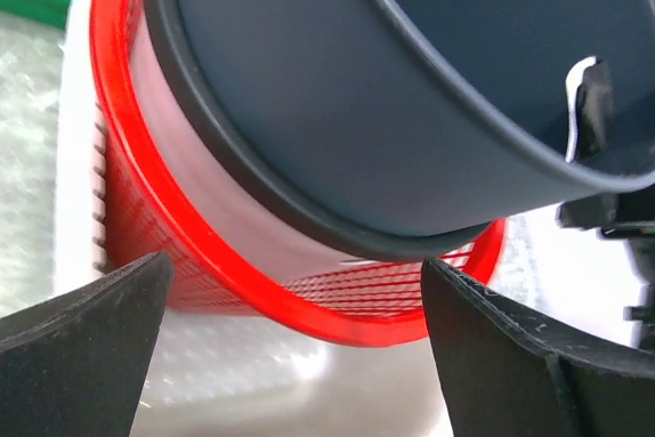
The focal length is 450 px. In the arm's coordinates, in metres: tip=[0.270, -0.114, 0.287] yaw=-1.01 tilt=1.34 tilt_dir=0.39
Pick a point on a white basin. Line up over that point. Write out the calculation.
White basin: at (290, 390)
Where the gripper would land: (265, 274)
Gap right in the image ≈ 0.187 m
Gap up in the image ≈ -0.033 m
Image right, in the arm's axes = (cos(yaw), sin(yaw)) = (cos(-1.01), sin(-1.01)) = (0.532, -0.847)
Image up, in the arm's axes = (-sin(yaw), cos(yaw)) = (0.847, 0.532)
Move = gap right × image right + gap up × image up = 0.187 × (0.532, -0.847) + (-0.033) × (0.847, 0.532) = (0.072, -0.176) m
New position = tip + move = (0.270, -0.114) + (0.072, -0.176) = (0.342, -0.290) m
Distance to move = √(0.072² + (-0.176)²) = 0.190 m
Lined up to begin with (within 0.02 m)? 0.190 ≥ 0.02, so no
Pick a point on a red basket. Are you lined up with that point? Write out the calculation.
Red basket: at (211, 264)
Where the gripper would land: (265, 274)
Gap right in the image ≈ -0.020 m
Gap up in the image ≈ 0.000 m
Image right, in the arm's axes = (cos(yaw), sin(yaw)) = (cos(-1.01), sin(-1.01)) = (0.532, -0.847)
Image up, in the arm's axes = (-sin(yaw), cos(yaw)) = (0.847, 0.532)
Move = gap right × image right + gap up × image up = -0.020 × (0.532, -0.847) + 0.000 × (0.847, 0.532) = (-0.011, 0.017) m
New position = tip + move = (0.270, -0.114) + (-0.011, 0.017) = (0.259, -0.097) m
Distance to move = √((-0.011)² + 0.017²) = 0.02025 m
Lined up (within 0.02 m)? 0.02025 ≥ 0.02, so no
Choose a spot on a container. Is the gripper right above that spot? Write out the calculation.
Container: at (404, 82)
Where the gripper would land: (265, 274)
Gap right in the image ≈ -0.018 m (measured parallel to the ground, though from here the point appears right of the landing spot)
Gap up in the image ≈ 0.022 m
Image right, in the arm's axes = (cos(yaw), sin(yaw)) = (cos(-1.01), sin(-1.01)) = (0.532, -0.847)
Image up, in the arm's axes = (-sin(yaw), cos(yaw)) = (0.847, 0.532)
Move = gap right × image right + gap up × image up = -0.018 × (0.532, -0.847) + 0.022 × (0.847, 0.532) = (0.009, 0.027) m
New position = tip + move = (0.270, -0.114) + (0.009, 0.027) = (0.279, -0.087) m
Distance to move = √(0.009² + 0.027²) = 0.028 m
Lined up (within 0.02 m)? 0.028 ≥ 0.02, so no
